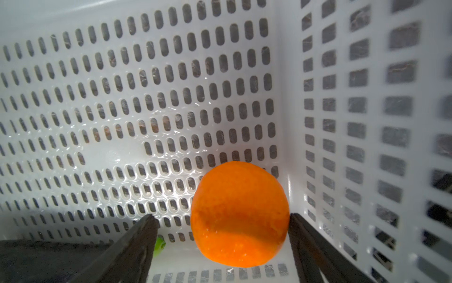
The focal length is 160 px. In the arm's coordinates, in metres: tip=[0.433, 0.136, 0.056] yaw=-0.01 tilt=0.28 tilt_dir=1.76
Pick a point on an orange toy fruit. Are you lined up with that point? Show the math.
Orange toy fruit: at (239, 213)
Spot straight below the gripper: (220, 225)
Error right in the picture ≈ 0.011 m
Error up in the picture ≈ 0.016 m
Picture right, in the arm's axes = (cos(yaw), sin(yaw)) = (cos(-0.01), sin(-0.01)) = (1.000, -0.010)
Picture up, in the arm's axes = (-sin(yaw), cos(yaw)) = (0.010, 1.000)
Move = error right × picture right + error up × picture up = 0.011 × (1.000, -0.010) + 0.016 × (0.010, 1.000) = (0.011, 0.016) m
Target = tip + move = (0.433, 0.136) + (0.011, 0.016) = (0.444, 0.152) m
Distance to move = √(0.011² + 0.016²) = 0.019 m
Lined up (within 0.02 m)? 0.019 < 0.02, so yes
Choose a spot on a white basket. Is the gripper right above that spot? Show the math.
White basket: at (122, 98)
Spot straight below the gripper: (220, 225)
Error right in the picture ≈ -0.076 m
Error up in the picture ≈ 0.070 m
Picture right, in the arm's axes = (cos(yaw), sin(yaw)) = (cos(-0.01), sin(-0.01)) = (1.000, -0.010)
Picture up, in the arm's axes = (-sin(yaw), cos(yaw)) = (0.010, 1.000)
Move = error right × picture right + error up × picture up = -0.076 × (1.000, -0.010) + 0.070 × (0.010, 1.000) = (-0.075, 0.071) m
Target = tip + move = (0.433, 0.136) + (-0.075, 0.071) = (0.358, 0.207) m
Distance to move = √((-0.075)² + 0.071²) = 0.103 m
Lined up (within 0.02 m)? 0.103 ≥ 0.02, so no
